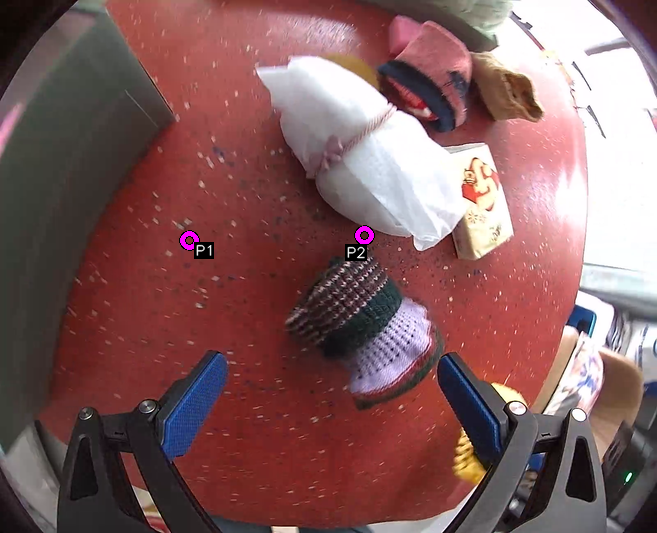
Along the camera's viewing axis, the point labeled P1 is 125 millimetres out.
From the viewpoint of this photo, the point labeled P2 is 149 millimetres away.
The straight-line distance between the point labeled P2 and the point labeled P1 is 102 millimetres.
